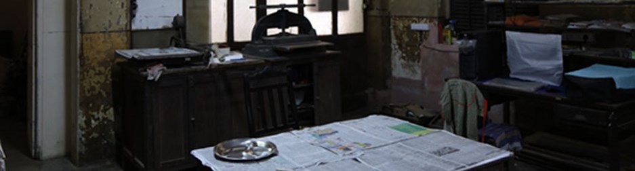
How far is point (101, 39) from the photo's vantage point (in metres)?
4.92

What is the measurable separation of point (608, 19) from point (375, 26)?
9.27ft

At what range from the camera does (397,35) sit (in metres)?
6.95

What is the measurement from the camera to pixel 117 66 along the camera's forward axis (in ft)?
16.0

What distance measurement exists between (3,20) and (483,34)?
6414 mm

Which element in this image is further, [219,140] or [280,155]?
[219,140]

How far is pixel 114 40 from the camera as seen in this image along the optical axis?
16.3ft

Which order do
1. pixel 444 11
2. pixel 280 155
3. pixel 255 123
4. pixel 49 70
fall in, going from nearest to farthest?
pixel 280 155 → pixel 255 123 → pixel 49 70 → pixel 444 11

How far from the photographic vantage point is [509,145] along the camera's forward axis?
196 inches

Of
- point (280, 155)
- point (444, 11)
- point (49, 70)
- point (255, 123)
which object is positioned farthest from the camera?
point (444, 11)

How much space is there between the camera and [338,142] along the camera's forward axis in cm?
322

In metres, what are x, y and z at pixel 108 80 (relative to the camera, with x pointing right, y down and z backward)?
(-1.82, -0.04, -5.03)

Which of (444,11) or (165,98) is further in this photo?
(444,11)

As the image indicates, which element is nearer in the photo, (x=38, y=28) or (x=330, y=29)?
(x=38, y=28)

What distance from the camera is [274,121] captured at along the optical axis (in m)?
4.12

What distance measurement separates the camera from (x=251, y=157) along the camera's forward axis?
2922 mm

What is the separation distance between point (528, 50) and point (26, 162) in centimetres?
449

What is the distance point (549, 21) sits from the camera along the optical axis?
4930mm

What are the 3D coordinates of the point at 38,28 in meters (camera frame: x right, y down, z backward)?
(-2.34, -0.48, -4.86)

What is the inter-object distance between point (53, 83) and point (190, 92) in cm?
134

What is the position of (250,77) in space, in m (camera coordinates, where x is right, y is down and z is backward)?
(-0.48, -0.06, -4.11)

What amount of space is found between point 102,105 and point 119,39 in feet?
1.97

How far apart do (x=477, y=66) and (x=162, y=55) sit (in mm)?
2675
